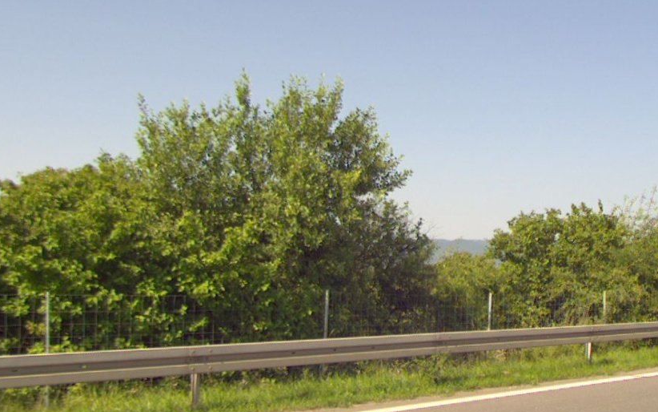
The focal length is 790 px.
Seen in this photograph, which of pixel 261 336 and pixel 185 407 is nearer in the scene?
pixel 185 407

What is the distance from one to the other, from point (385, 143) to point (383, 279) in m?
3.60

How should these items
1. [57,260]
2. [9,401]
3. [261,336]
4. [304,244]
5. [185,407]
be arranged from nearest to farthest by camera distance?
[185,407] < [9,401] < [57,260] < [261,336] < [304,244]

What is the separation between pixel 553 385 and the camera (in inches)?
465

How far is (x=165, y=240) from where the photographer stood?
11.5m

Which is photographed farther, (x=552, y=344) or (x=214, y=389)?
(x=552, y=344)

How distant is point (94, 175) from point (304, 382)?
14.2 feet

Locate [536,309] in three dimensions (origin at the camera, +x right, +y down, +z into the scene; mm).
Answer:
(5229, 2470, 19512)

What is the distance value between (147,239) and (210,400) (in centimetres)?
297

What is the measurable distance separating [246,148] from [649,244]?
11321 mm

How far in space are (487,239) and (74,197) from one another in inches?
467

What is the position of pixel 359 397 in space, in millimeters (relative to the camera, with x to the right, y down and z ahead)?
(408, 2416, 10275)

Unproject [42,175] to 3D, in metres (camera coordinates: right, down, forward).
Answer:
(-4.47, -0.43, 13.13)

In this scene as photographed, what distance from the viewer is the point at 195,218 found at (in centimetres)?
1232

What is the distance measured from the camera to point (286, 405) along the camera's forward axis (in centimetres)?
977

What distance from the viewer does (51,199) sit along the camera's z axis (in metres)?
12.0

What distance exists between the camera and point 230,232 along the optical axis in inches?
435

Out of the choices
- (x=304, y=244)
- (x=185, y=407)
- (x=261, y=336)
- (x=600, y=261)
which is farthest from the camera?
(x=600, y=261)

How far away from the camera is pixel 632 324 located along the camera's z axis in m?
14.8

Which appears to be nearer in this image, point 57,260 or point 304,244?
point 57,260

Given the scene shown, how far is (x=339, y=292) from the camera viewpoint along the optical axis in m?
13.2

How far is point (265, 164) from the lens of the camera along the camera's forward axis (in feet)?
43.1

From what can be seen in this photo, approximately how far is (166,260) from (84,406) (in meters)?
2.26
